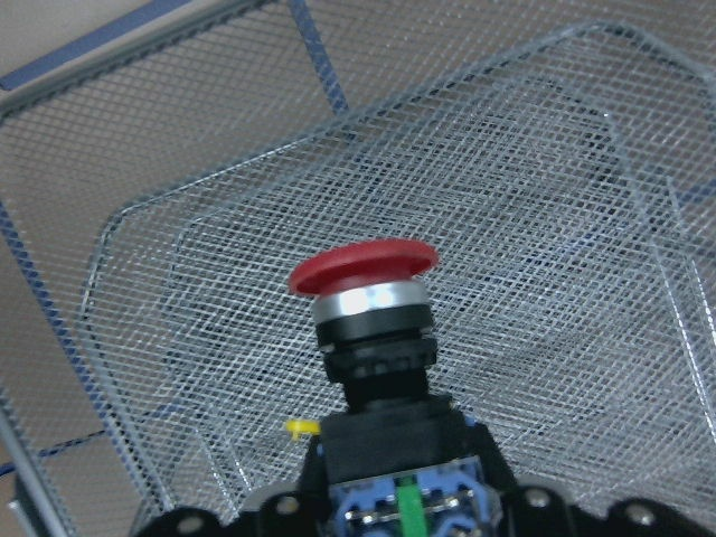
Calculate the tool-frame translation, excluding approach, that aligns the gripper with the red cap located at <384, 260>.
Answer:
left: 1 centimetre, up: 6 centimetres
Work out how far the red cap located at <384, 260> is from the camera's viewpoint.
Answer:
13 centimetres
